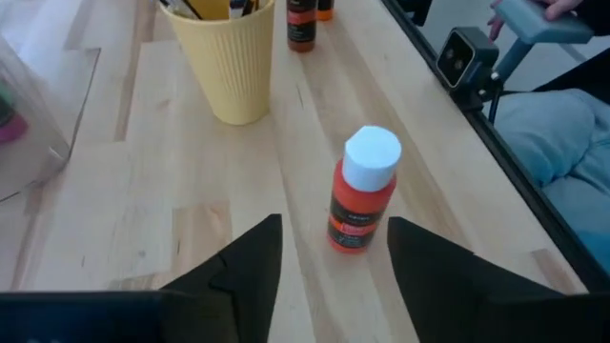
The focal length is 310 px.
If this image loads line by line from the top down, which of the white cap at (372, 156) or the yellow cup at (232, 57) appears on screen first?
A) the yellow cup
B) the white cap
A

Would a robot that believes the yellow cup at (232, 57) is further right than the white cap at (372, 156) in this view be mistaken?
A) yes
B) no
A

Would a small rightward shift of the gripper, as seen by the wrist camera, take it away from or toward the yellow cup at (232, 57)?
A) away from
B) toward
A

